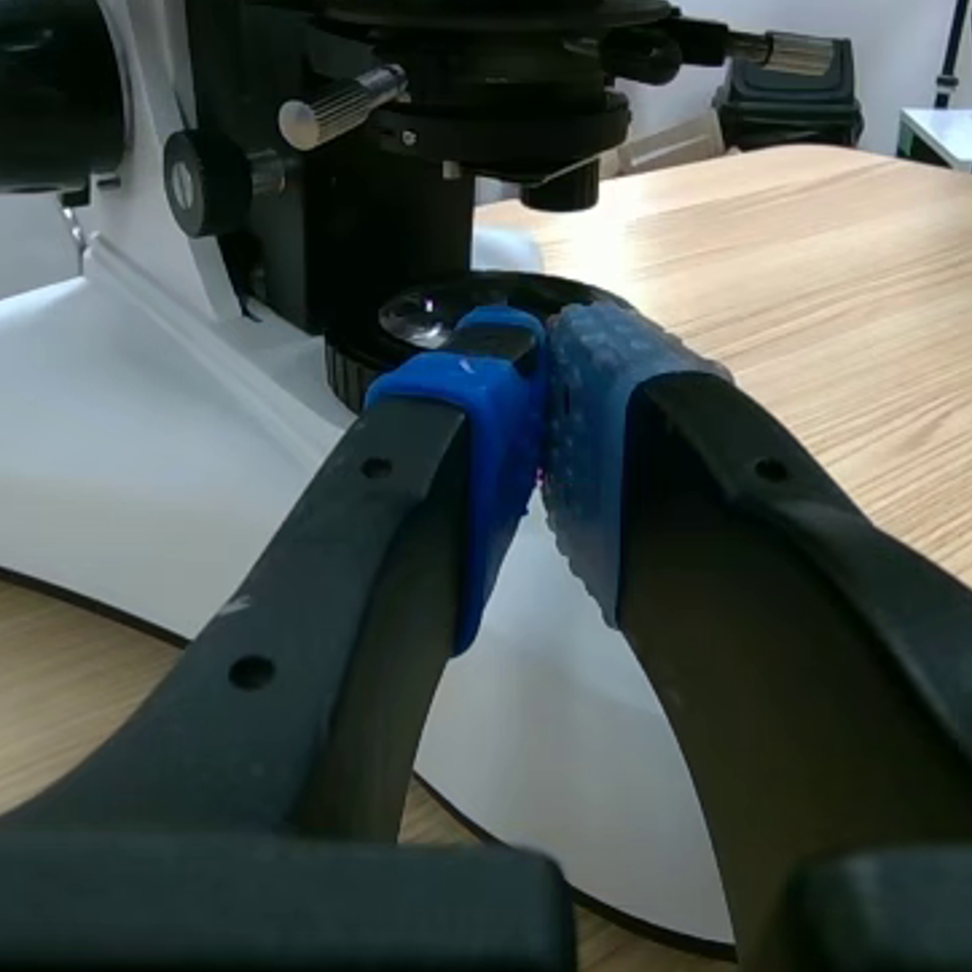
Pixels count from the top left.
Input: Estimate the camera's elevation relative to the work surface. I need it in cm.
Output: 16.5
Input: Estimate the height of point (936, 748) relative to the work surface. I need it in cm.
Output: 11.0
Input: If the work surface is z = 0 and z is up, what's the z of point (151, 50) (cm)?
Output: 13.2
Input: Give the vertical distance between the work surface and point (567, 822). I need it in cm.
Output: 2.9
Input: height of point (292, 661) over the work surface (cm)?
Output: 11.0
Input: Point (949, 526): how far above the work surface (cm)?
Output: 0.0
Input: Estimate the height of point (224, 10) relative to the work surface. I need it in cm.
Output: 14.2
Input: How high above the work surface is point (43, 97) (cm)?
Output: 12.2
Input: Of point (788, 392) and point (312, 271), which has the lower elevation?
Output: point (788, 392)
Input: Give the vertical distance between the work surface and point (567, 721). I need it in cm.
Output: 4.6
